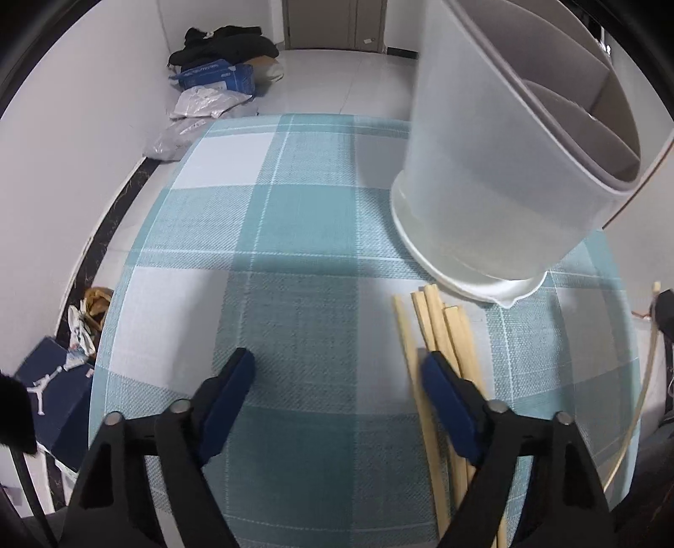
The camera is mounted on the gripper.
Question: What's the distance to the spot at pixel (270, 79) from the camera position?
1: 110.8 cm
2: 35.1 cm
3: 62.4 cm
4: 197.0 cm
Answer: 1

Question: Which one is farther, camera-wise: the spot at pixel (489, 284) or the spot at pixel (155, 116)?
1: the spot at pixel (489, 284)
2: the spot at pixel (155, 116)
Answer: 2

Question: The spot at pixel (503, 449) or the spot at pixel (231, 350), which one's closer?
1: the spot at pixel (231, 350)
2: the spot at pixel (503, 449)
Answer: 2

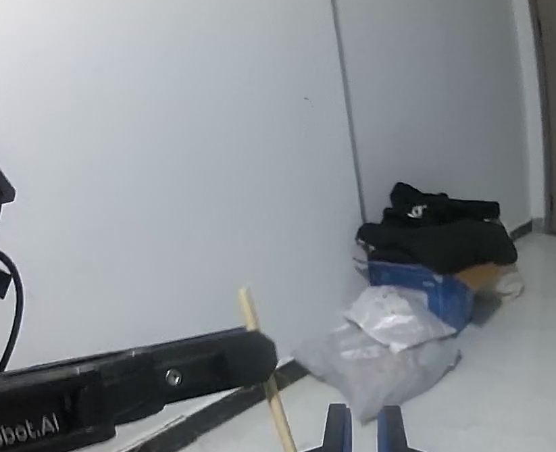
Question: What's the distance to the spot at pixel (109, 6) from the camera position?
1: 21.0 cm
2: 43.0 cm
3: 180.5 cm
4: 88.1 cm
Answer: 4

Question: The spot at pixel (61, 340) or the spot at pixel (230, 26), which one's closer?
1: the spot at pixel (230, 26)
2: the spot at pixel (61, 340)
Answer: 2

